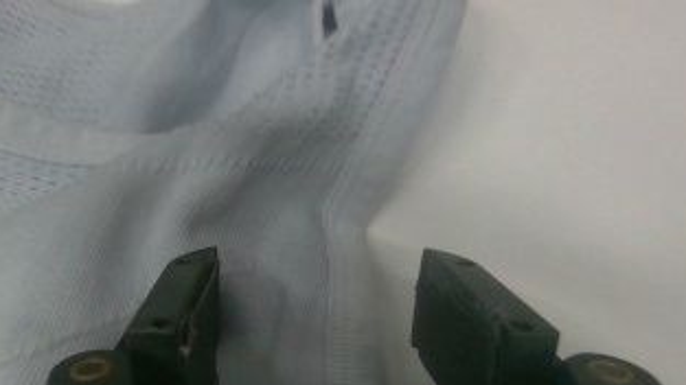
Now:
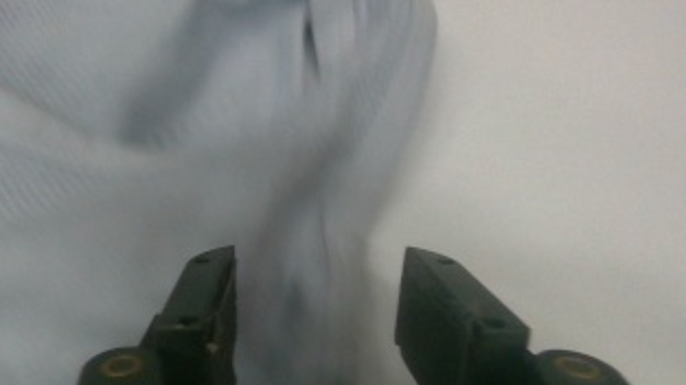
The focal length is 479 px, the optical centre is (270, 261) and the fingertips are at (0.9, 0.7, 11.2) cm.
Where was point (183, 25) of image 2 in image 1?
[200, 21]
